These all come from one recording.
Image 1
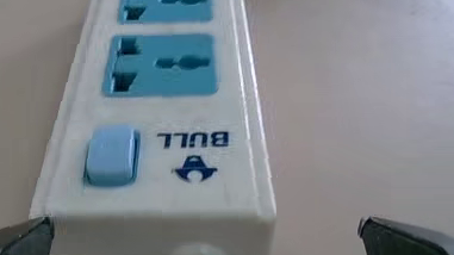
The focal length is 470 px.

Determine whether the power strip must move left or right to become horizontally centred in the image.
right
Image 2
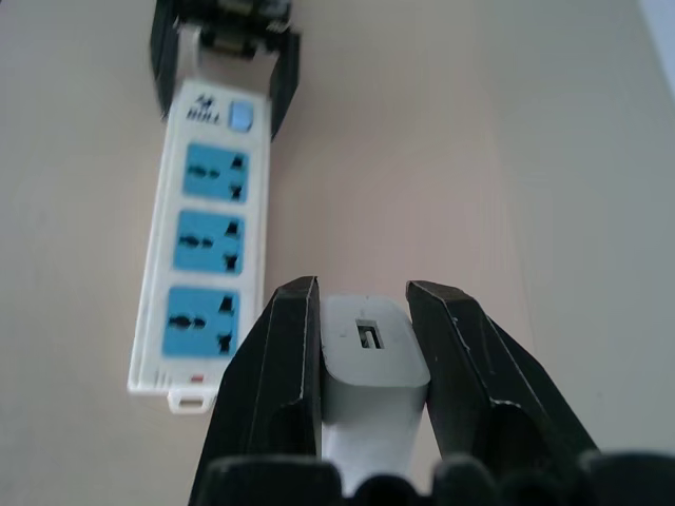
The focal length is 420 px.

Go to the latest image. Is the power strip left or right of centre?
left
